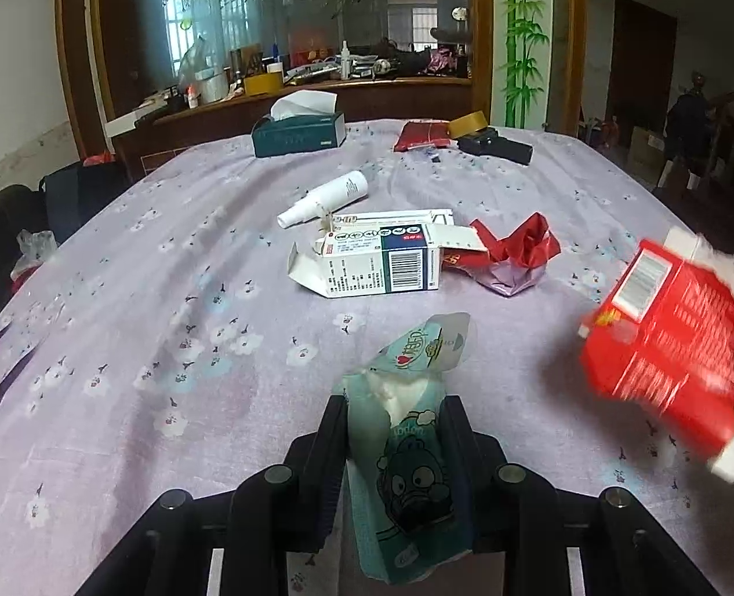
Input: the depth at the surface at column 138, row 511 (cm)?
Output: It's 12.6 cm away.
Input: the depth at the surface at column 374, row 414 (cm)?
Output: Estimated at 10.8 cm.
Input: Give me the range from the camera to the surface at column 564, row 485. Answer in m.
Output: It's about 0.126 m away.
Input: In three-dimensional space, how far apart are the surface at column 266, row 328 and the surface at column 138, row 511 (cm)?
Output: Straight line: 14.0 cm.
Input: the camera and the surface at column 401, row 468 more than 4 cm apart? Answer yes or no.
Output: yes
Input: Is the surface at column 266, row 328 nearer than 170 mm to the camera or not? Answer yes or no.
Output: no
